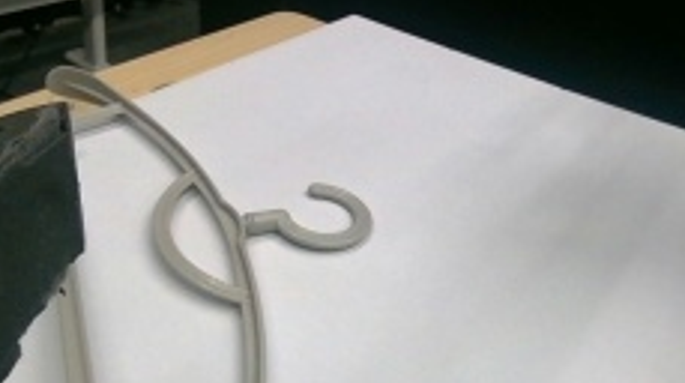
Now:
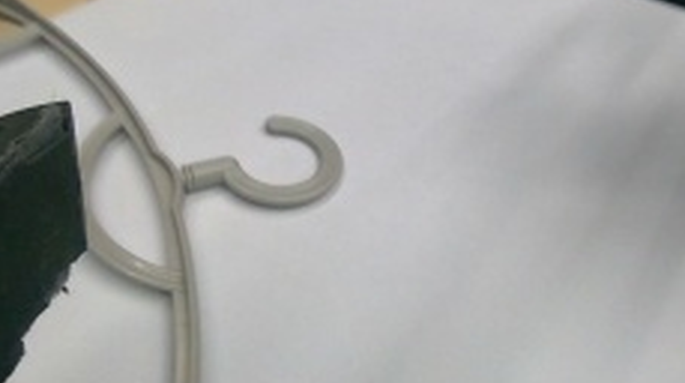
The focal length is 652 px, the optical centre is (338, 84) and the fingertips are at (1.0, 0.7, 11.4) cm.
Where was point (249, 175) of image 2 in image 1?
[298, 223]
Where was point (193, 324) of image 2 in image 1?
[259, 329]
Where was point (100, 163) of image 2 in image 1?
[176, 210]
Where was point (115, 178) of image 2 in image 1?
[189, 221]
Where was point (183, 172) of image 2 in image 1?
[245, 218]
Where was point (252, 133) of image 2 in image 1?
[298, 195]
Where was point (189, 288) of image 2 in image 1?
[255, 302]
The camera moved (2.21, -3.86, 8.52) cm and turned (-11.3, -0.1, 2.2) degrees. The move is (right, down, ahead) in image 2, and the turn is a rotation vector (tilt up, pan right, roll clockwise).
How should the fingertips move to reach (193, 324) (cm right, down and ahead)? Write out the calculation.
Same point in image 1: (259, 329)
Lens distortion: small
Corrected for the turn = (259, 329) rotated by (11.3, 0.1, -2.2) degrees = (271, 193)
Disparity in y = 193 − 324 = -131 px
Pixels from centre = 193 − 84 = 109 px
Depth = (focal length × move down − pixels from centre × move ahead) / disparity = (652 × (-3.86) − 109 × 8.52) / (-131) = (-2516.72 − 928.68) / (-131) = -3445.4 / (-131) = 26.3 cm
Right of the camera = (x − centre x) × depth / focal length = (193 − 338) × 26.3 / 652 = -5.8 cm
Down from the camera = (y − centre y) × depth / focal length = (324 − 84) × 26.3 / 652 = 9.7 cm
Offset = (right, down, depth) − fingertips = (-5.8, 9.7, 26.3) − (1.0, 0.7, 11.4) = (-6.8, 9.0, 14.9) cm
Would closing now pinch that exact spot? no
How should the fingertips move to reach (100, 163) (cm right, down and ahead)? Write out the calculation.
Same point in image 1: (176, 210)
Lens distortion: small
Corrected for the turn = (176, 210) rotated by (11.3, 0.1, -2.2) degrees = (183, 86)
Disparity in x = 183 − 100 = 83 px
Pixels from centre = 183 − 338 = -155 px
Depth = (focal length × move right − pixels from centre × move ahead) / disparity = (652 × 2.21 − (-155) × 8.52) / 83 = (1440.92 − (-1320.6)) / 83 = 2761.52 / 83 = 33.3 cm
Right of the camera = (x − centre x) × depth / focal length = (100 − 338) × 33.3 / 652 = -12.2 cm
Down from the camera = (y − centre y) × depth / focal length = (163 − 84) × 33.3 / 652 = 4.0 cm
Offset = (right, down, depth) − fingertips = (-12.2, 4.0, 33.3) − (1.0, 0.7, 11.4) = (-13.2, 3.3, 21.9) cm
Would closing now pinch that exact spot? no
